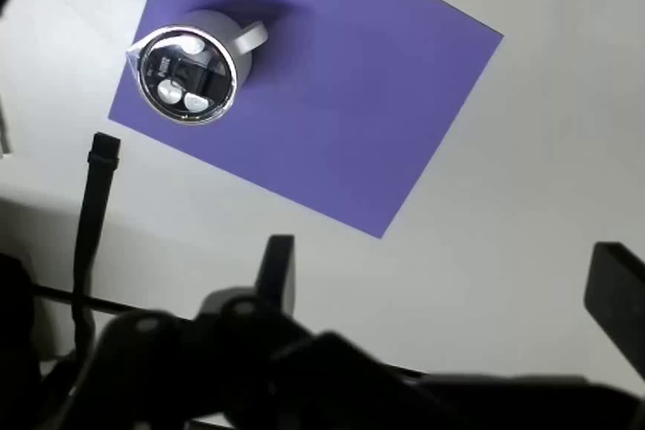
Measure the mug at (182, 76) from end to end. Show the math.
Real span: about 10.6 cm
Endpoints: (163, 114), (215, 12)
Span in pixels = sqrt((215 - 163)^2 + (114 - 12)^2) = 114 px
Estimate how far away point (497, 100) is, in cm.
57.3
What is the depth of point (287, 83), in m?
0.561
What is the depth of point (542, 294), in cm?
68.4
